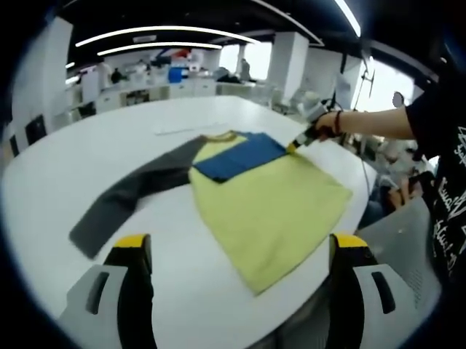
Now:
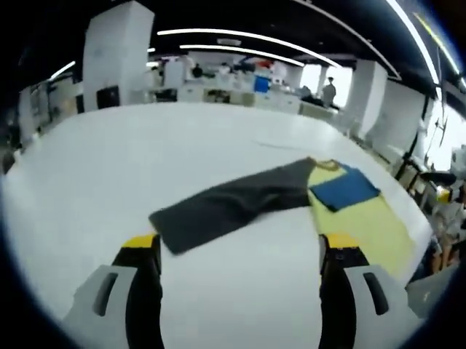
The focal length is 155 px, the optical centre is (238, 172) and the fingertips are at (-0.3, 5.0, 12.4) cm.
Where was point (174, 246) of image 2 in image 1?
[89, 252]
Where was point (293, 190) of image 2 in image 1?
[175, 171]
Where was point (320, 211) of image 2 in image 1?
[200, 186]
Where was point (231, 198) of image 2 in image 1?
[115, 194]
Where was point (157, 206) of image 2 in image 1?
[75, 221]
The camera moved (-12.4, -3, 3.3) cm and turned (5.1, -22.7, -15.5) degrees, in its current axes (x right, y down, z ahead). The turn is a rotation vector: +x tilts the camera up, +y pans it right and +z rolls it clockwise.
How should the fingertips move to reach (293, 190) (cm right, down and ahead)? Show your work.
In image 1: (175, 171)
Lens distortion: too large to triangulate
Estimated depth ≈ 34.2 cm
Right of the camera ≈ 12.7 cm
Down from the camera ≈ 4.4 cm
From the fingertips = (right, down, depth) - fingertips = (12.7, 4.4, 34.2) - (-0.3, 5.0, 12.4) = (13.0, -0.6, 21.8) cm
Between the fingers? no
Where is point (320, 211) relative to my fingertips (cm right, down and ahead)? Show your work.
In image 1: (200, 186)
Lens distortion: too large to triangulate
Estimated depth ≈ 29.0 cm
Right of the camera ≈ 17.3 cm
Down from the camera ≈ 8.5 cm
From the fingertips = (right, down, depth) - fingertips = (17.3, 8.5, 29.0) - (-0.3, 5.0, 12.4) = (17.6, 3.5, 16.6) cm
Between the fingers? no
